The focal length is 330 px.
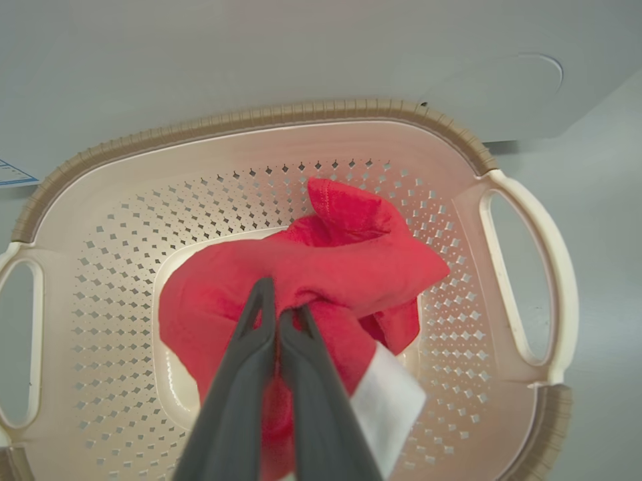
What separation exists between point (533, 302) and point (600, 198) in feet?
0.492

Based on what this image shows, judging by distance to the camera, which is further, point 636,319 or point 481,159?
point 636,319

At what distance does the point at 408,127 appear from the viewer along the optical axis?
19.2 centimetres

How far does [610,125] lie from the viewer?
1.328 feet

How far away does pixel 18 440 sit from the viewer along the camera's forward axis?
13.0 cm

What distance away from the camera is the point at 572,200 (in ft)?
1.229

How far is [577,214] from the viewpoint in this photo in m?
0.372

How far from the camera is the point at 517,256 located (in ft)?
1.140

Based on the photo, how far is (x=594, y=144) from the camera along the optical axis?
0.395m

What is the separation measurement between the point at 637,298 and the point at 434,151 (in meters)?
0.341

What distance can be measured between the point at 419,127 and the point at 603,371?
0.332 m

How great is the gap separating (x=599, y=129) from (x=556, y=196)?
108mm

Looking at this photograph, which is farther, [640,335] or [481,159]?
[640,335]

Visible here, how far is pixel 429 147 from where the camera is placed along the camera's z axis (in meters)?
0.191

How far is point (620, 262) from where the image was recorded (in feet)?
1.214

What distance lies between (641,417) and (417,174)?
0.364 meters

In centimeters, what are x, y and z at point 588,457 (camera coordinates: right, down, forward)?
(25.4, 20.7, 31.5)

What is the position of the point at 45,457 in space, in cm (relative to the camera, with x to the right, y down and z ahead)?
(-13.4, 10.6, 13.6)

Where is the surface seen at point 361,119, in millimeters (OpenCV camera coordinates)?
(23, -69, 195)

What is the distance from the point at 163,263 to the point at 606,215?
1.487 ft
